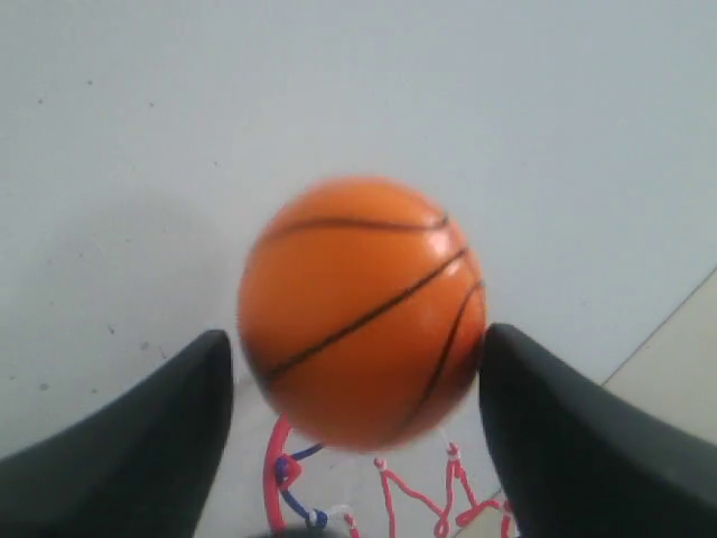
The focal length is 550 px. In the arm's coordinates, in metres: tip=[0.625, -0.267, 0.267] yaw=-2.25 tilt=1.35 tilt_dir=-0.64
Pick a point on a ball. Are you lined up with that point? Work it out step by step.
Ball: pixel (362, 308)
Spot straight below the gripper: (364, 391)
Gap right in the image ≈ 0.003 m
Gap up in the image ≈ 0.005 m
Image right, in the arm's axes = (cos(yaw), sin(yaw)) = (cos(-2.25), sin(-2.25)) = (-0.628, -0.778)
Image up, in the arm's axes = (-sin(yaw), cos(yaw)) = (0.778, -0.628)
Move = gap right · image right + gap up · image up = 0.003 · (-0.628, -0.778) + 0.005 · (0.778, -0.628) = (0.002, -0.005) m
Goal = tip + move = (0.625, -0.267) + (0.002, -0.005) = (0.627, -0.272) m
Length of the move = √(0.002² + (-0.005)²) = 0.005 m
Lined up (within 0.02 m)? 0.005 < 0.02, so yes
